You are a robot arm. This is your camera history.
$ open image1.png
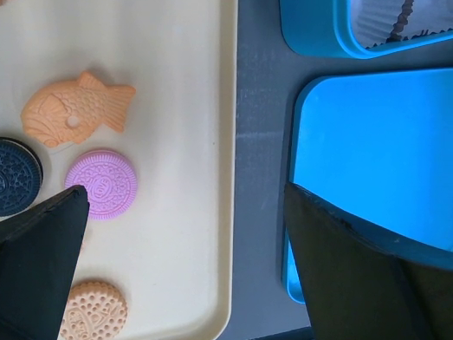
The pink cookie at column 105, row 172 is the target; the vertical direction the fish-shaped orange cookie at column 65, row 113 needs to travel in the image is down.
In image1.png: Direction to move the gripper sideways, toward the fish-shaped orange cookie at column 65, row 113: left.
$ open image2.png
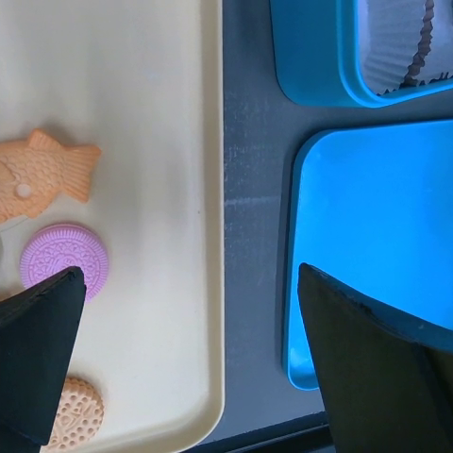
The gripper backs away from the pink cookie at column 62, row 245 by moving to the right.
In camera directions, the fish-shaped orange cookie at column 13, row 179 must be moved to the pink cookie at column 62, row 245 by 12mm to the right, 30mm down and 26mm forward.
